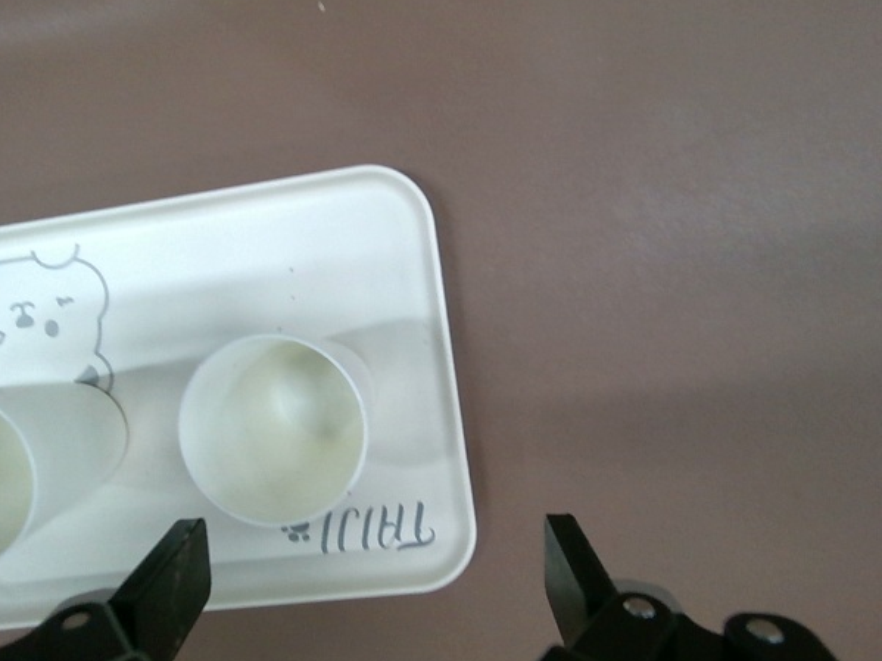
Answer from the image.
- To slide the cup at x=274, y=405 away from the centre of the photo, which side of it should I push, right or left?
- right
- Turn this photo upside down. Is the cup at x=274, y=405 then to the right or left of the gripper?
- right
